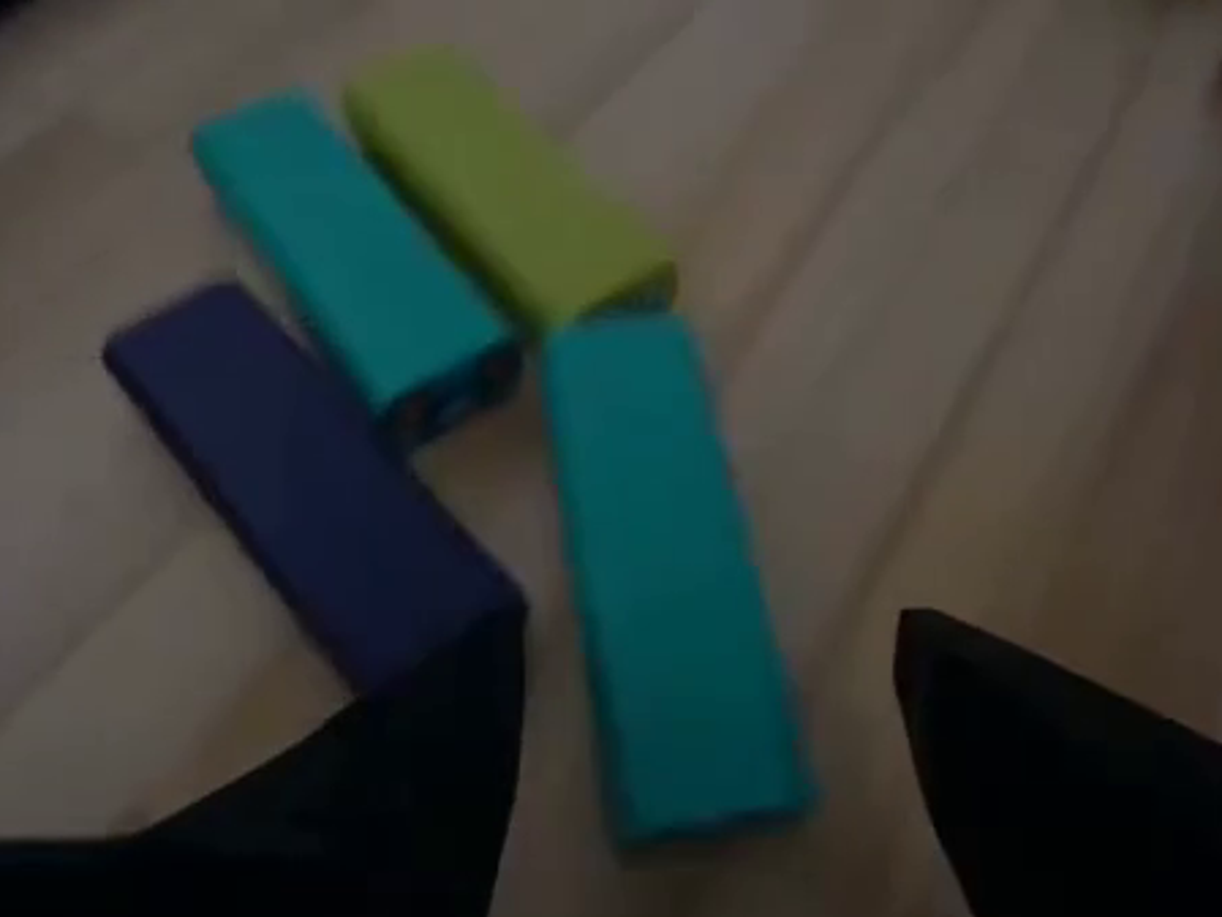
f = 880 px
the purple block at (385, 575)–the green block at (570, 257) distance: 0.061 meters
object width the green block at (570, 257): 0.026 meters
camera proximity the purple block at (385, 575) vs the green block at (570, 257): The purple block
